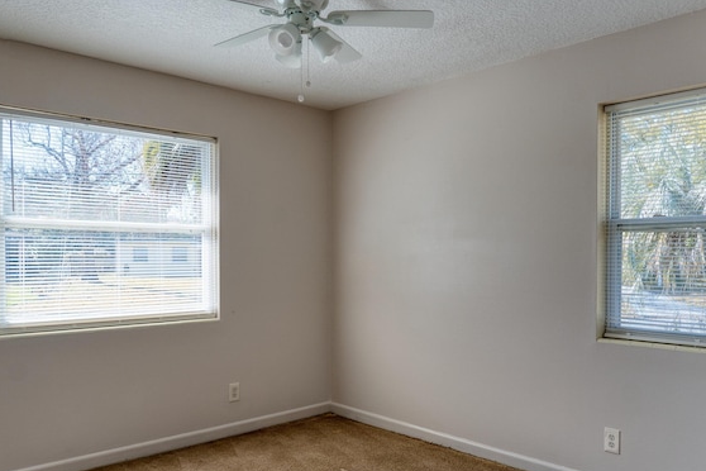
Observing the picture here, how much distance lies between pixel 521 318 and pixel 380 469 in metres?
1.26

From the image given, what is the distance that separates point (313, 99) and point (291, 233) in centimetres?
106

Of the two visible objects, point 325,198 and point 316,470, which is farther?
point 325,198

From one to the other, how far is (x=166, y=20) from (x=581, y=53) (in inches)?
88.1

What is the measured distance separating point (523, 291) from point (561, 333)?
33cm

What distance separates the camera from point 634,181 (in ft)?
9.41

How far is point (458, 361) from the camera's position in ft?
11.8

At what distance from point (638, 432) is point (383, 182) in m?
2.36

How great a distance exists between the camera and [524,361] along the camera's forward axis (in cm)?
323

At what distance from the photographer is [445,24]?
2804 millimetres

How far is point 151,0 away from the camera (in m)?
2.58

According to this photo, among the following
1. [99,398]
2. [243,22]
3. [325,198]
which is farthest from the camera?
[325,198]

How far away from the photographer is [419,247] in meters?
3.89

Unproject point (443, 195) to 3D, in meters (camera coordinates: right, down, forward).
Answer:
(0.63, -0.27, 3.73)

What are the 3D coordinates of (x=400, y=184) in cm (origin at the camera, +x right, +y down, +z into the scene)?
(36, -38, 404)

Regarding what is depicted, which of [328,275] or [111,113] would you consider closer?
[111,113]

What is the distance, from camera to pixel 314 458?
345 centimetres

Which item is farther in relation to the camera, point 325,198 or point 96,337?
point 325,198

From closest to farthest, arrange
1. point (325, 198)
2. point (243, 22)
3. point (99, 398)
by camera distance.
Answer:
point (243, 22) → point (99, 398) → point (325, 198)

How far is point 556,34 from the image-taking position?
291 cm

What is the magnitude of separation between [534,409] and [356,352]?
1.59 metres

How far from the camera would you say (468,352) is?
11.6 feet

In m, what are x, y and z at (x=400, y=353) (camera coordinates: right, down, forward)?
(0.35, 0.88, 3.99)
